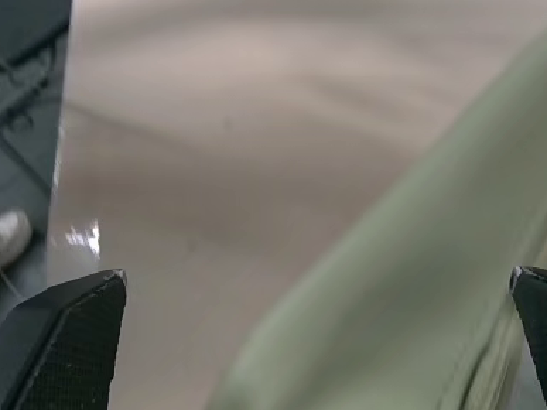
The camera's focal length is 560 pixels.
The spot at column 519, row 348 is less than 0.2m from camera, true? yep
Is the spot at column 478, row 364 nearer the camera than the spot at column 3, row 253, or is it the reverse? the spot at column 478, row 364
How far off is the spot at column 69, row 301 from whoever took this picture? 0.078m
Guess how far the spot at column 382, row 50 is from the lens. 0.374m
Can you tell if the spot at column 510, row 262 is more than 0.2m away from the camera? nope
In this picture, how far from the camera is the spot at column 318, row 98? 0.350m
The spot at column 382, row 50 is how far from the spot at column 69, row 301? 0.334m
